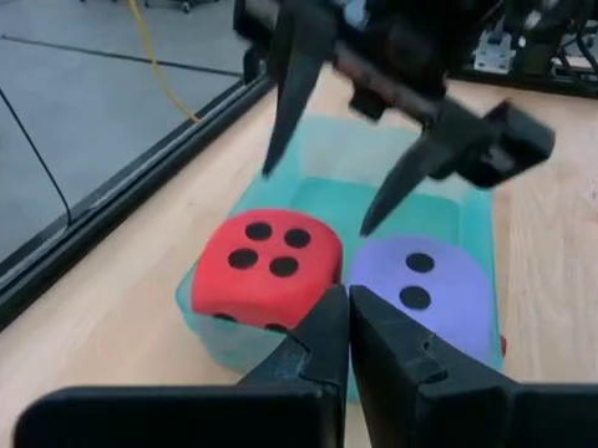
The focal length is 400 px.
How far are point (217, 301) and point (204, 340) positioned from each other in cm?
4.8

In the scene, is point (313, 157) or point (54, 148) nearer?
point (313, 157)

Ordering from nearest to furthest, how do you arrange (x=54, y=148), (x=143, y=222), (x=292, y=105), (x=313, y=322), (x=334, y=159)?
1. (x=313, y=322)
2. (x=292, y=105)
3. (x=143, y=222)
4. (x=334, y=159)
5. (x=54, y=148)

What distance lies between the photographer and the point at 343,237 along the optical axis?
14.45 inches

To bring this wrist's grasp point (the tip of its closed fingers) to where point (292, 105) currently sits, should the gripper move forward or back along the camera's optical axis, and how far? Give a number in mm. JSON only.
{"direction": "forward", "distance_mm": 82}

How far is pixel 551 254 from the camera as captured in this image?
13.49 inches

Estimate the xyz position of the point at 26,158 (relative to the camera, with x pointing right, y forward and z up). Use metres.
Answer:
(-1.404, 2.106, 0.337)

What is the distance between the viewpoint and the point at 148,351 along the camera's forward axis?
28.4 centimetres

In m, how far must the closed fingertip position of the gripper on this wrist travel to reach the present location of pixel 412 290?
0.117

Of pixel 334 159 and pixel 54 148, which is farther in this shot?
pixel 54 148

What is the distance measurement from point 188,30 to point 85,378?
397.1cm

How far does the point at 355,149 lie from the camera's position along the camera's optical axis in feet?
1.355

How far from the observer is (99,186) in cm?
190.6

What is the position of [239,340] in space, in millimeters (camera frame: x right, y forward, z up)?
(-36, 244, -70)

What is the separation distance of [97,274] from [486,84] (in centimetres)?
58.7

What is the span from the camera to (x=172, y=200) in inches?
16.31

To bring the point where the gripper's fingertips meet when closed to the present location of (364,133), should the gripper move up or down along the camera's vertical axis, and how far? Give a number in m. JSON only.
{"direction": "up", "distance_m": 0.110}

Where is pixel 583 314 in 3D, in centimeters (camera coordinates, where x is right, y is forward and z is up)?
(21.6, 29.6, -6.8)

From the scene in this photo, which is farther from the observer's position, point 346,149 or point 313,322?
point 346,149

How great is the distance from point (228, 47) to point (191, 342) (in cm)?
345.3

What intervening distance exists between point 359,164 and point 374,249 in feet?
0.655

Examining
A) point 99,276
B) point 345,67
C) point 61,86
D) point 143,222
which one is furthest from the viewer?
point 61,86

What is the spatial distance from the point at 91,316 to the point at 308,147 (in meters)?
0.254

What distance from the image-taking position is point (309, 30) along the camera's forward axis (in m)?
0.186

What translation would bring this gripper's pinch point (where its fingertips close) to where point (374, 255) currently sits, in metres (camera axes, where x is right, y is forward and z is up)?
(0.031, 0.125, 0.002)

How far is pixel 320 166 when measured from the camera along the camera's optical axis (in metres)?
0.434

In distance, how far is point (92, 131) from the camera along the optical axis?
7.563 ft
